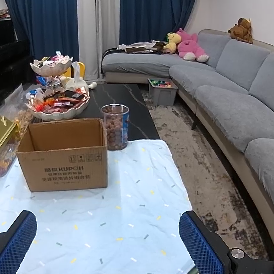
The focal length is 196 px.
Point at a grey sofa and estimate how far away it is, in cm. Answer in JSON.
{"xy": [263, 103], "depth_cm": 116.3}
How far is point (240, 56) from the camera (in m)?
1.445
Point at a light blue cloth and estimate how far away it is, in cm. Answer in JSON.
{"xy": [80, 232], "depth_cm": 44.9}
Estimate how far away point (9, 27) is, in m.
2.169
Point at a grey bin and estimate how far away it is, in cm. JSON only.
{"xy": [162, 92], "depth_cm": 182.8}
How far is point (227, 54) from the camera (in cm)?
163.5
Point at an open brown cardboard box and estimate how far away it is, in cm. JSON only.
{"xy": [65, 155], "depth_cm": 47.1}
